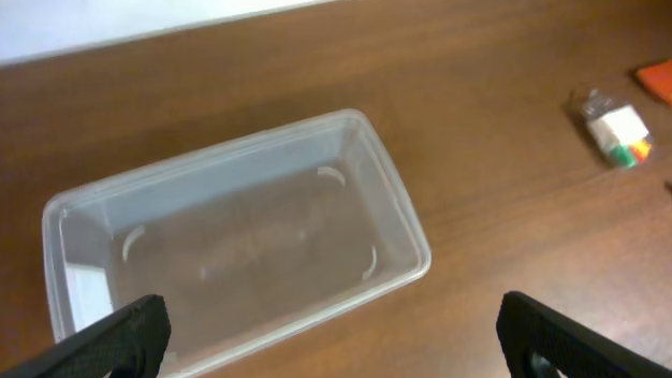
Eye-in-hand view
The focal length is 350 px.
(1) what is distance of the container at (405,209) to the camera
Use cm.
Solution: 34.8 cm.
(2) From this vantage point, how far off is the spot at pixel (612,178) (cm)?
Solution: 50.7 cm.
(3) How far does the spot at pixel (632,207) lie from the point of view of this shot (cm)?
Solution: 49.4 cm.
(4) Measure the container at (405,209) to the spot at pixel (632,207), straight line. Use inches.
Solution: 15.2 in.
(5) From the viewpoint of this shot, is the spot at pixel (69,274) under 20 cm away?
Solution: Nope.
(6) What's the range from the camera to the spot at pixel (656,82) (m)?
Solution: 0.564 m.
